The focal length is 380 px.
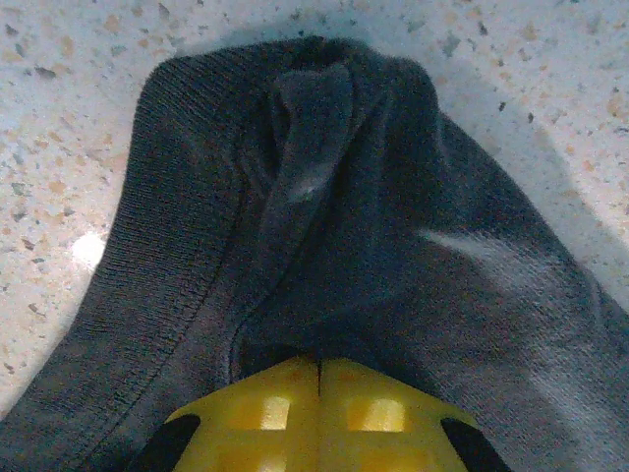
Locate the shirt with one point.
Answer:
(324,197)

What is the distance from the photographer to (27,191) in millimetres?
82

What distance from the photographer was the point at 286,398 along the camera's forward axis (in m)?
0.070

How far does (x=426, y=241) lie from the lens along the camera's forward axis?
8.0 cm

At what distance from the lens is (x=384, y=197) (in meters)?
0.078

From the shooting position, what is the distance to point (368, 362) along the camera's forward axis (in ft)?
0.290

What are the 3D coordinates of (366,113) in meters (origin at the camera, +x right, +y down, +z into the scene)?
(0.010, -0.023, 0.071)

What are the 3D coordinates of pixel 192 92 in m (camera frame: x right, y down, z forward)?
(-0.024, -0.027, 0.073)

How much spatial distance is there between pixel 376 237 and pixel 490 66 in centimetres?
4.2

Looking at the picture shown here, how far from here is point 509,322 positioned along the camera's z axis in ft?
0.276

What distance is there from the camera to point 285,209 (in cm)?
7.5

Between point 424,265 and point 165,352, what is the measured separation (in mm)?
65

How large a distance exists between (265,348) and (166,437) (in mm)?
34

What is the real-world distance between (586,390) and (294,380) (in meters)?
0.069

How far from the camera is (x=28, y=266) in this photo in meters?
0.089
